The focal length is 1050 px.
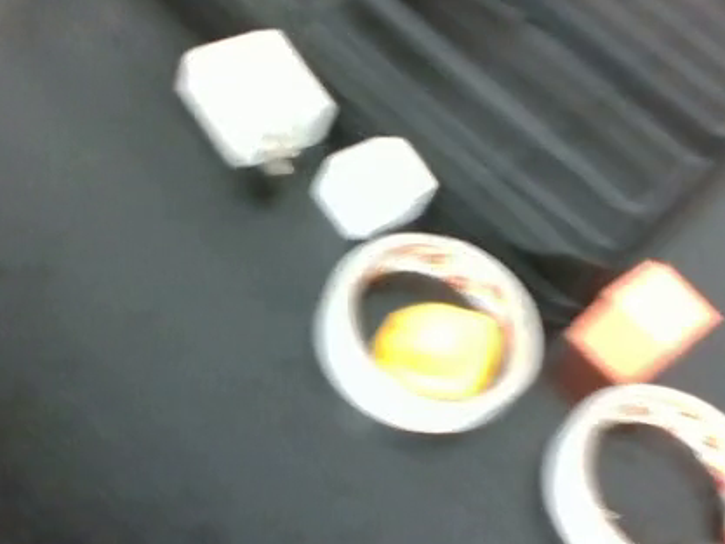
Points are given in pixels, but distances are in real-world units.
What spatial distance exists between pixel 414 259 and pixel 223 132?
0.349 feet

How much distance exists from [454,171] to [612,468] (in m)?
0.15

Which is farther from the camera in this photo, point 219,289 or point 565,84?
point 565,84

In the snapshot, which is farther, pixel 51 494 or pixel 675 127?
pixel 675 127

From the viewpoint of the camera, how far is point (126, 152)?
479 millimetres

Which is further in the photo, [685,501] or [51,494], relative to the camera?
[685,501]

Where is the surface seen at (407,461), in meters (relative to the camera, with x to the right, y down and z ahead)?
(0.019, 0.079, 0.434)

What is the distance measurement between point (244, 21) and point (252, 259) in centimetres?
13.7

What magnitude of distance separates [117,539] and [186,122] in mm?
207

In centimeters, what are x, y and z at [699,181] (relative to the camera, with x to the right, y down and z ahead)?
(17.1, -4.5, 55.0)

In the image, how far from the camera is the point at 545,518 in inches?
17.24

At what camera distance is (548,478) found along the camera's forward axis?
1.463ft

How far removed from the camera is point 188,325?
44.0 cm

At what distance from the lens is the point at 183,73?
51.4cm

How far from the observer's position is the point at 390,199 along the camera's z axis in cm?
48.5

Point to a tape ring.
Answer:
(651,478)

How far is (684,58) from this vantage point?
62.2cm

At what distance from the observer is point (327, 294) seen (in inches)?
18.48
